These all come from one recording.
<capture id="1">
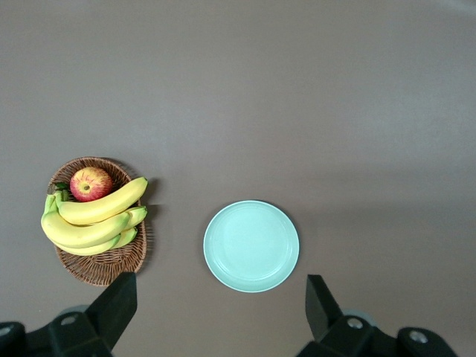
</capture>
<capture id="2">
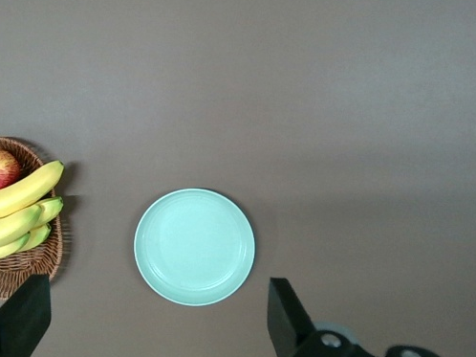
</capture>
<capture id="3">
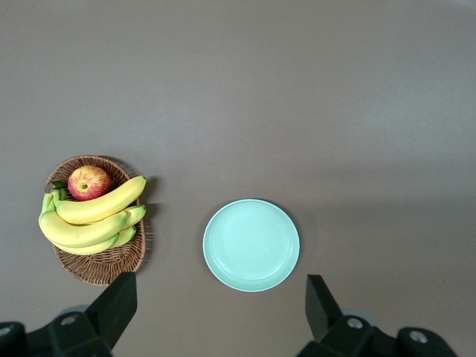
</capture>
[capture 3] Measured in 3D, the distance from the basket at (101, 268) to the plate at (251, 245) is 34 centimeters.
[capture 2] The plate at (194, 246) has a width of 20 centimeters.
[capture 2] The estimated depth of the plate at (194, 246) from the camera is 63 centimeters.
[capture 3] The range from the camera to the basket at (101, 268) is 63 centimeters.
